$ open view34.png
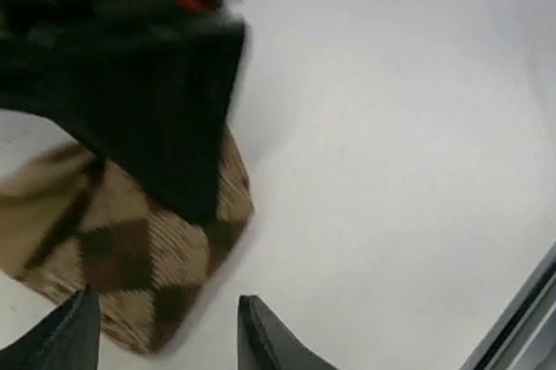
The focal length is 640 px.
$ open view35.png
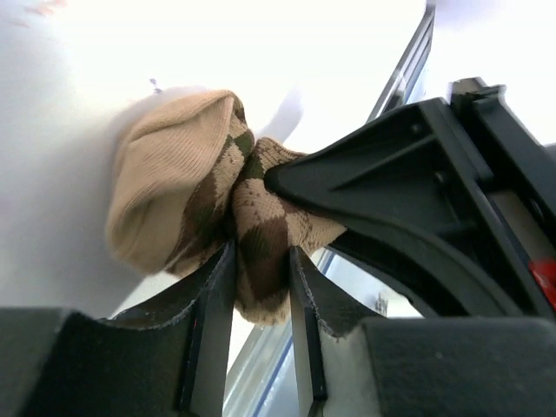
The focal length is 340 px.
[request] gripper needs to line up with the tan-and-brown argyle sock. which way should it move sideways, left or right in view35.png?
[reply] left
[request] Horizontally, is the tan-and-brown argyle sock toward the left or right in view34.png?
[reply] left
